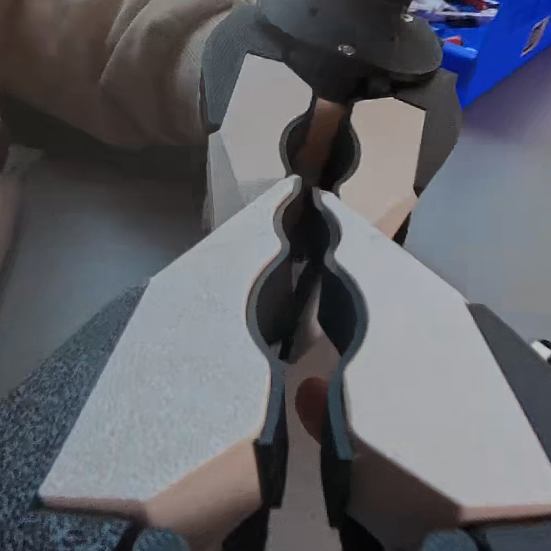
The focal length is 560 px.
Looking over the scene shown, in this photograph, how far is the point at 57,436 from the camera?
0.245ft

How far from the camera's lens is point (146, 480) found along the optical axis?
2.70 inches

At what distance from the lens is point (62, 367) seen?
84mm

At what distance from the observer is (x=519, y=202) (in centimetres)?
34.3

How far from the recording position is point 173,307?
0.309 ft

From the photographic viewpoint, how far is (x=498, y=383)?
3.08 inches

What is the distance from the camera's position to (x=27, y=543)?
0.209ft
